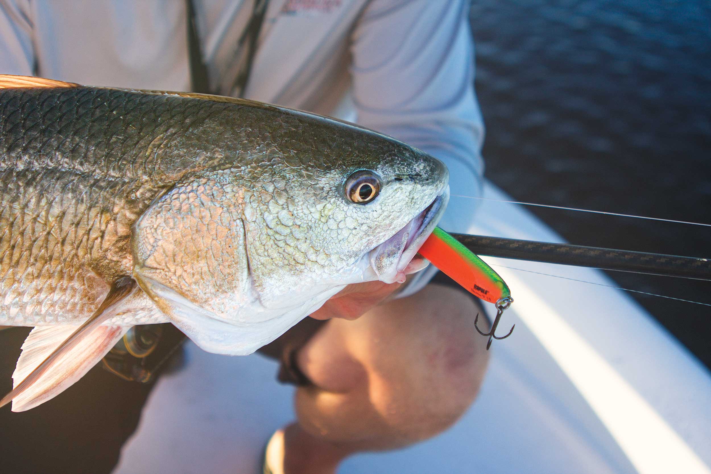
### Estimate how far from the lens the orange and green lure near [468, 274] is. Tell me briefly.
The orange and green lure near [468, 274] sits about 380 mm away.

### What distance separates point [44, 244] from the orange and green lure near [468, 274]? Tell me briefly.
About 245 mm, straight-line.

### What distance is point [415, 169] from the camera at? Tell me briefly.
Depth: 379 mm.

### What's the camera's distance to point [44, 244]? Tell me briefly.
Its depth is about 391 mm.

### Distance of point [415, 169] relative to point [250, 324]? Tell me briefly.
I get 132 mm.

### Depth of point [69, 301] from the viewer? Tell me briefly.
Its depth is about 398 mm.

